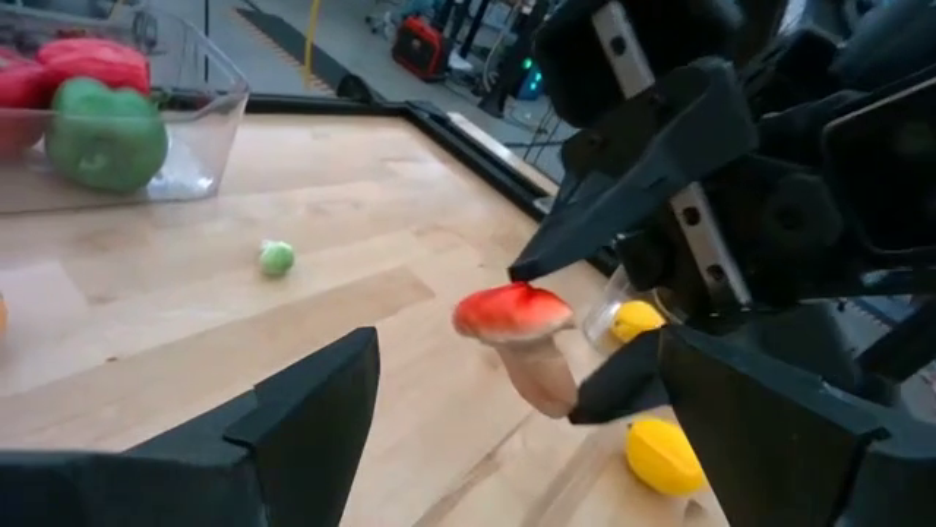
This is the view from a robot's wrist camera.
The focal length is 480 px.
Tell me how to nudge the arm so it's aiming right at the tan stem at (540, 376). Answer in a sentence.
Shift 0.5 centimeters to the right and 0.2 centimeters down.
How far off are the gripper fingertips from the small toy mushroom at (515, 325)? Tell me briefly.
1.4 centimeters, roughly.
